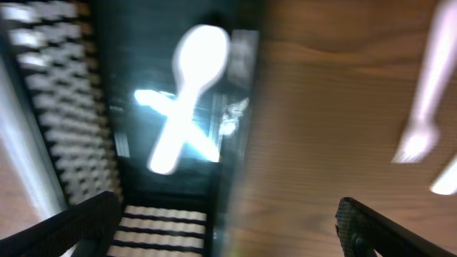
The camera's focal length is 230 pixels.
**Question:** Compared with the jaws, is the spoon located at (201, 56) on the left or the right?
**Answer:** left

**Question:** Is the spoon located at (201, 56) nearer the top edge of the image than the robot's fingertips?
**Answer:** yes

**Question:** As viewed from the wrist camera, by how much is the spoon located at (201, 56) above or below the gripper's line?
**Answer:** 4.7 centimeters up

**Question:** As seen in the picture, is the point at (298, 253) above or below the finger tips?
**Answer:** below

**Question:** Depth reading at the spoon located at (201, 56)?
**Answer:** approx. 18.1 centimeters

